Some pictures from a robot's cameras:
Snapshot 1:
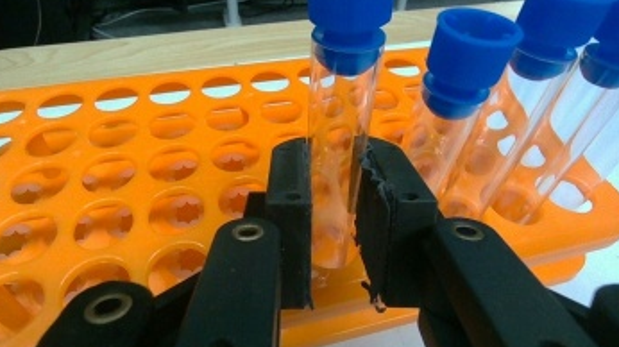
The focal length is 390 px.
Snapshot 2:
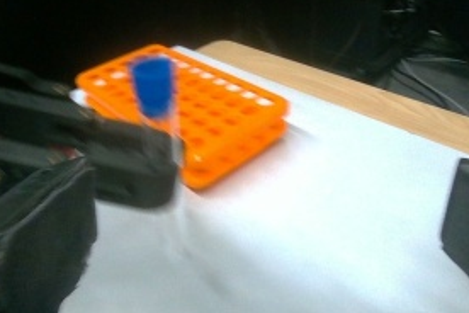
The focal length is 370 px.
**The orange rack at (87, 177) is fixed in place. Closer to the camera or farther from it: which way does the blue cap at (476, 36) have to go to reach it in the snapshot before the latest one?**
farther

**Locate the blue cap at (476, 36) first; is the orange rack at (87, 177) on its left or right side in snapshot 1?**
left

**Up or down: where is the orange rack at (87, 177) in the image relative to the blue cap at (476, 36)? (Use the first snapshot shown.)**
down

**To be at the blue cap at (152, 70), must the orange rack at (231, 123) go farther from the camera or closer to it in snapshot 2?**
closer

